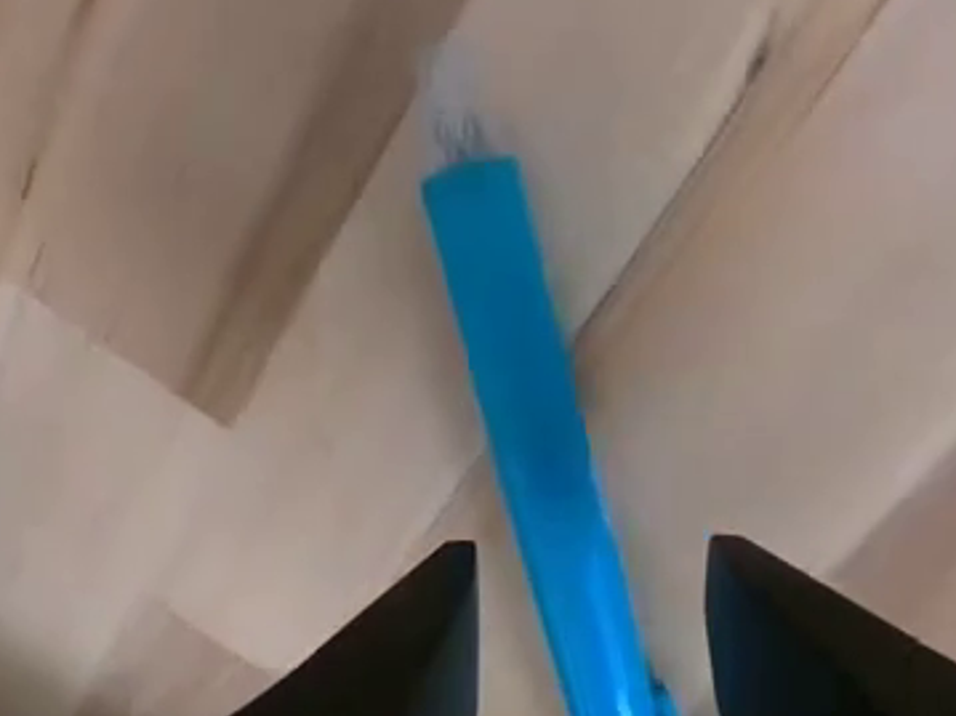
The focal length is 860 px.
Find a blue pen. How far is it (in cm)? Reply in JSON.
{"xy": [544, 488], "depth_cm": 12.0}
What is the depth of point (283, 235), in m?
0.125
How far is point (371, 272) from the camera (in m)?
0.125
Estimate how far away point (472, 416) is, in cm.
13.0
